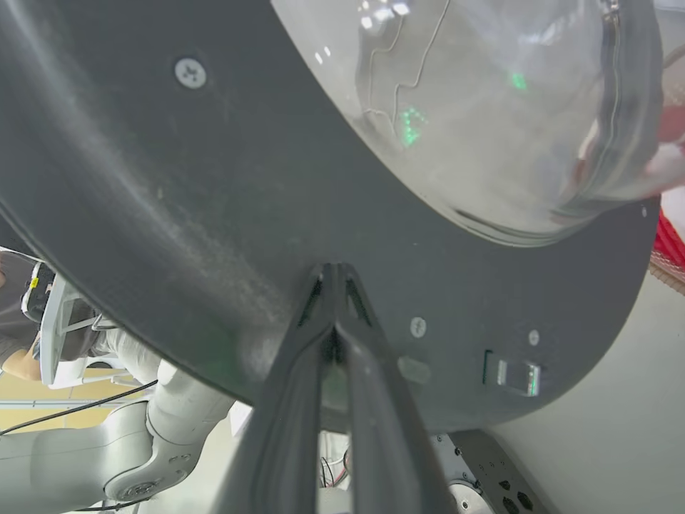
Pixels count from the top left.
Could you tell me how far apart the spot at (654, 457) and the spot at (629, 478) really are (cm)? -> 4.4 cm
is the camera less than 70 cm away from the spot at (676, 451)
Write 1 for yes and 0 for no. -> 1
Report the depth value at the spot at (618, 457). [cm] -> 47.9 cm
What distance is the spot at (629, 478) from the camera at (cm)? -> 46.4 cm
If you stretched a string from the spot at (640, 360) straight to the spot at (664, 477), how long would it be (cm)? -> 14.3 cm
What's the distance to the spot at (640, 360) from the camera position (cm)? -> 48.1 cm
